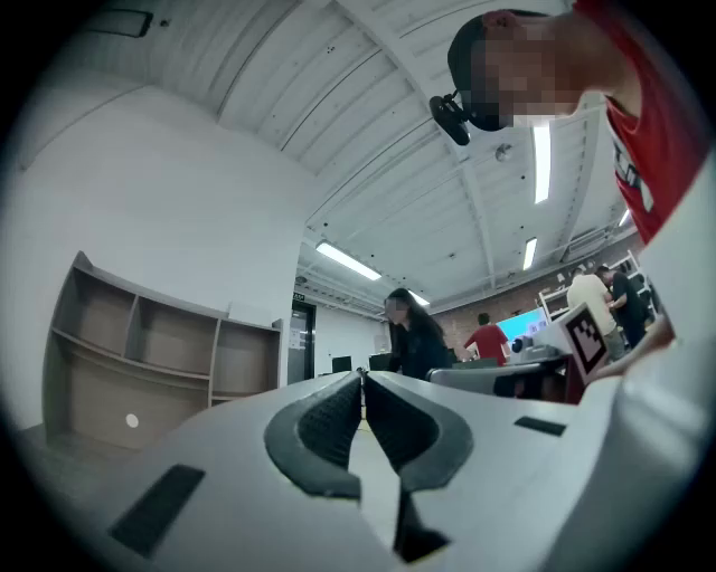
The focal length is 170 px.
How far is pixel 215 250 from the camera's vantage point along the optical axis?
0.711 metres

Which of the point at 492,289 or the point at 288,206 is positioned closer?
the point at 288,206

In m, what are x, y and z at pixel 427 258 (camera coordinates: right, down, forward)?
(1.402, -0.594, 3.276)

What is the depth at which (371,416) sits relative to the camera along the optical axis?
9.4cm

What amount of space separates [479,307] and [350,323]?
3.828 m

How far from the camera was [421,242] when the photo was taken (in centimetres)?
285.5

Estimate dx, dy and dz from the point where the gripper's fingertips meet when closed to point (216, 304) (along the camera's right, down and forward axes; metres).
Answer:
(-0.667, 0.024, 0.532)

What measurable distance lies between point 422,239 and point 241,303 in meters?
2.805

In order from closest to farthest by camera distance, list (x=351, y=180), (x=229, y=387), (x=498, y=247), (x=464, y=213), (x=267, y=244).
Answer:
(x=229, y=387)
(x=267, y=244)
(x=351, y=180)
(x=464, y=213)
(x=498, y=247)

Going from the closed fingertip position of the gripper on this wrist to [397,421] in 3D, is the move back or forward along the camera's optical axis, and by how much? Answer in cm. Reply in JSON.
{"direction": "back", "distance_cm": 4.0}

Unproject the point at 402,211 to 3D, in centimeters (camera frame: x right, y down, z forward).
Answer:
(61.1, -108.3, 224.1)

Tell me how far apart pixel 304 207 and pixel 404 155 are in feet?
4.008

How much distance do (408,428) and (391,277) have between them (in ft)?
12.654

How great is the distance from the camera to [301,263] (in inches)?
120.46

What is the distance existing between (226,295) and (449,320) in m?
5.405

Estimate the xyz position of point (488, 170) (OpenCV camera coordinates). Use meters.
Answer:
(1.620, -1.478, 1.554)

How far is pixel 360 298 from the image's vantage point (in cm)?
424.2

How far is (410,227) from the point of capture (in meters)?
2.509

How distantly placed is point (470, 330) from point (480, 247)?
2.606 meters

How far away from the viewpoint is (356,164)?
1.612 m

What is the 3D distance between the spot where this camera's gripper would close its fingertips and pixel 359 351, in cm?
460.8

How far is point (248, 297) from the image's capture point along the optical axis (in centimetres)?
77.2

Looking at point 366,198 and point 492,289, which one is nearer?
point 366,198

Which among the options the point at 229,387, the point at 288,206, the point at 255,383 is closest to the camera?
the point at 229,387

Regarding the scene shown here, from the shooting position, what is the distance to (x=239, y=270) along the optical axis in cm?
78.3

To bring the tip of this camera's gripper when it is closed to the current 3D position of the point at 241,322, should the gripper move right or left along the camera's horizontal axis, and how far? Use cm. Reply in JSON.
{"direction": "left", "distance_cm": 52.2}

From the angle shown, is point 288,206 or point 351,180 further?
point 351,180
